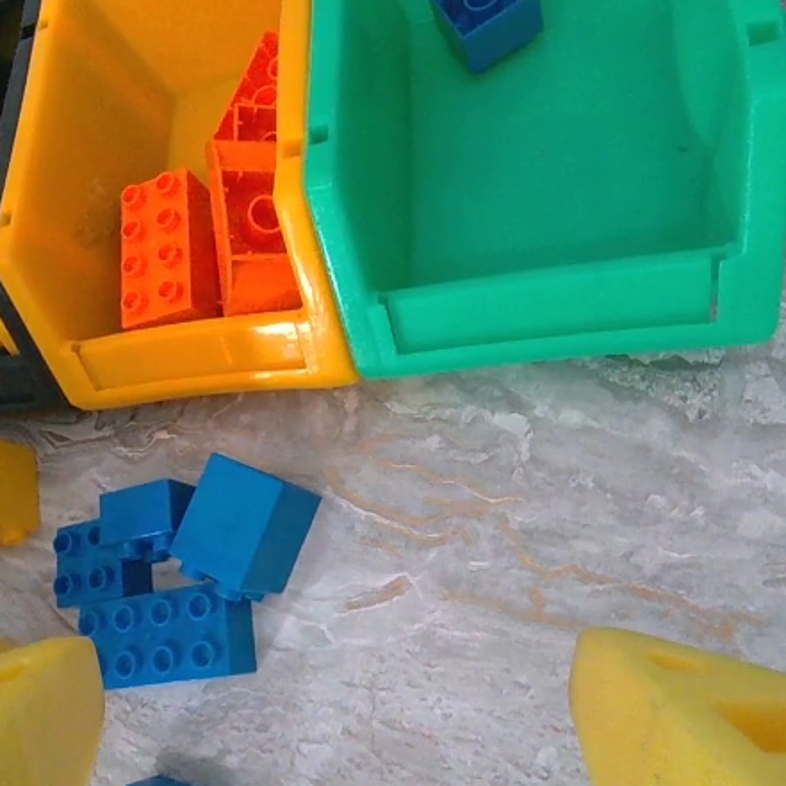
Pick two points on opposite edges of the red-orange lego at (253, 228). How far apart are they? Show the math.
Actual span ~ 5.9 cm
Edge pixels: (244, 142), (262, 310)
Apparent span = sqrt((262 - 244)**2 + (310 - 142)**2) = 169 px
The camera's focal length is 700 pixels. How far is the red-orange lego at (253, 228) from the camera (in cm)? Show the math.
Depth = focal length * actual span / apparent span = 700 * 5.9 / 169 = 24.4 cm
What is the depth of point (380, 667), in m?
0.23
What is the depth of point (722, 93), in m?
0.18
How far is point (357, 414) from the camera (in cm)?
26.1
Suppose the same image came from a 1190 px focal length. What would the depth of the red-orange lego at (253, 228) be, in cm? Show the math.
Depth = focal length * actual span / apparent span = 1190 * 5.9 / 169 = 41.5 cm
